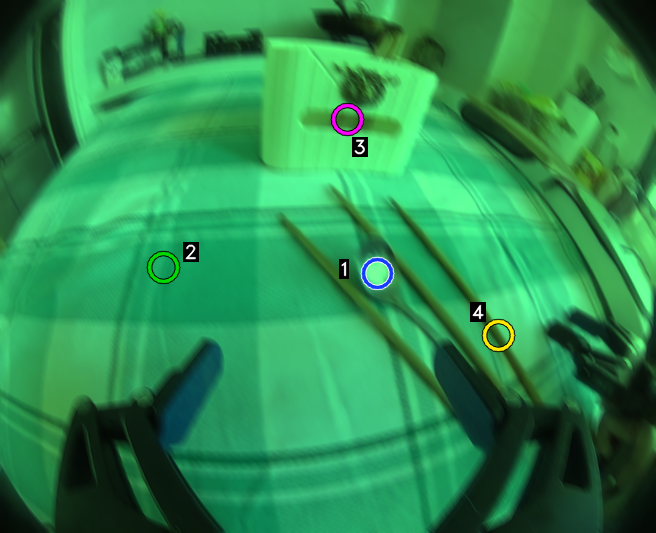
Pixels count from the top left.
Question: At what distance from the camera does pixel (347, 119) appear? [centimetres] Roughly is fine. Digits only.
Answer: 20

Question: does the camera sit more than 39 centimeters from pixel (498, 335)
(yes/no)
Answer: no

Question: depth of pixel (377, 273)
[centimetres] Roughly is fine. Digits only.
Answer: 16

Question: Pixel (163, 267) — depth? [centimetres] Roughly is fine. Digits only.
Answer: 15

